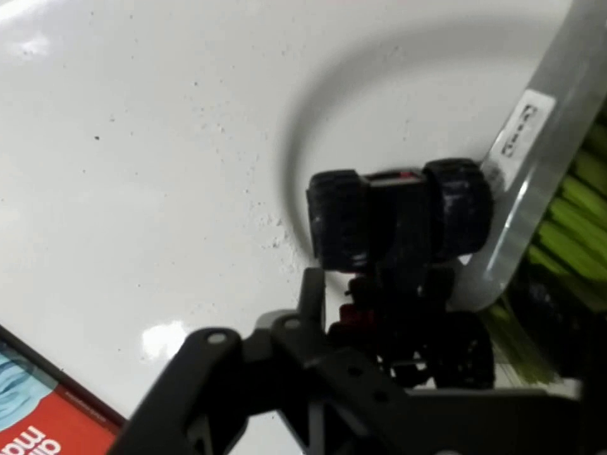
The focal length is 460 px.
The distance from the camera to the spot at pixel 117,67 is 16.7 cm.
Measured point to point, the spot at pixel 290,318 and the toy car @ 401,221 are 4.5 cm apart.
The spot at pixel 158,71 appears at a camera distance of 16.7 cm.
